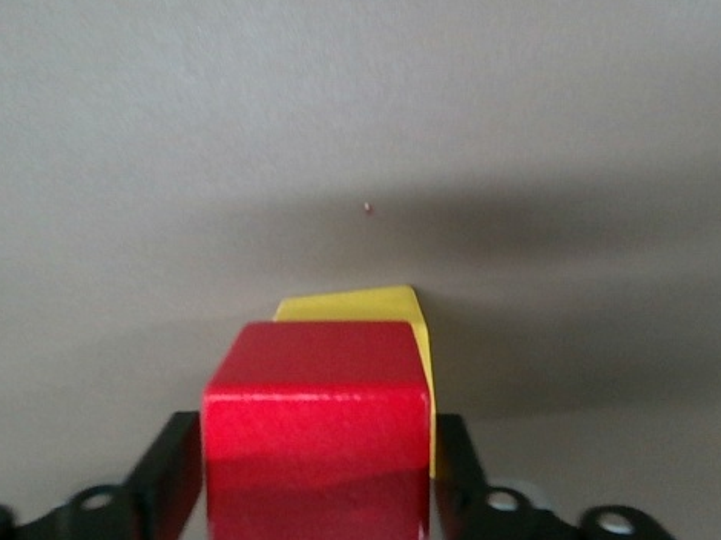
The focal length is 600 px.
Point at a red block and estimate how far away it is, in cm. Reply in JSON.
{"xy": [316, 408], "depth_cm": 13.2}
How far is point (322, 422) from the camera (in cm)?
13.3
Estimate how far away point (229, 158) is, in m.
0.217
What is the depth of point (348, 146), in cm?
21.6
